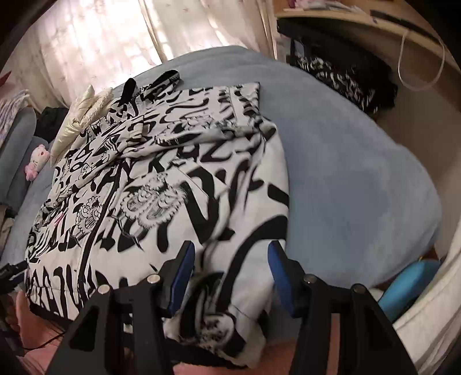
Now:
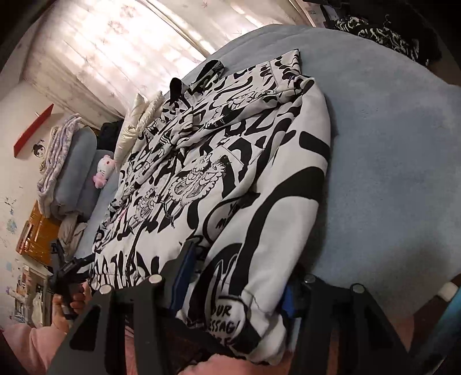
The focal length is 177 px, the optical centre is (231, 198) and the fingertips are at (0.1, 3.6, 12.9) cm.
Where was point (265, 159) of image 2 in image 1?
[233, 197]
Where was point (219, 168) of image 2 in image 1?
[180, 193]
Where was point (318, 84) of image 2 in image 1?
[279, 132]
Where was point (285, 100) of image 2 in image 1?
[241, 135]
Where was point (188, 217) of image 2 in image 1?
[158, 242]
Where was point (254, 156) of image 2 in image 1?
[219, 190]
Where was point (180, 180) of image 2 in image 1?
[132, 195]
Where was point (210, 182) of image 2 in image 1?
[173, 207]
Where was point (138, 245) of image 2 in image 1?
[96, 263]
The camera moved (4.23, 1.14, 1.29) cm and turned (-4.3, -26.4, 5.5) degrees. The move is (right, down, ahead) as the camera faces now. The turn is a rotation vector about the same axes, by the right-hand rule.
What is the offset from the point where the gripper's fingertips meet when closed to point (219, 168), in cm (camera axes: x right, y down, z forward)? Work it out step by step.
Same point in image 1: (180, 193)
Lens distortion: small
Corrected for the turn = (180, 193) rotated by (4.3, 26.4, -5.5) degrees = (262, 181)
Shift in x = 262 - 219 = 43 px
Pixels from centre = 262 - 231 = 31 px
Depth = (focal length · move right - pixels from centre · move ahead) / shift = (177 · 4.23 - 31 · 1.29) / 43 = (748.71 - 39.99) / 43 = 708.72 / 43 = 16.5 cm
Right of the camera = (x - centre x) · depth / focal length = (219 - 231) · 16.5 / 177 = -1.1 cm
Down from the camera = (y - centre y) · depth / focal length = (168 - 198) · 16.5 / 177 = -2.8 cm
From the fingertips = (right, down, depth) - fingertips = (-1.1, -2.8, 16.5) - (0.1, 3.6, 12.9) = (-1.2, -6.4, 3.6) cm
Between the fingers? no
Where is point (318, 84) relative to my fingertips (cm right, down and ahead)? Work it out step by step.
Same point in image 1: (279, 132)
Lens distortion: too large to triangulate
Depth by eye ≈ 18.4 cm
Right of the camera ≈ 12.0 cm
Down from the camera ≈ -15.6 cm
From the fingertips = (right, down, depth) - fingertips = (12.0, -15.6, 18.4) - (0.1, 3.6, 12.9) = (11.9, -19.2, 5.5) cm
Between the fingers? no
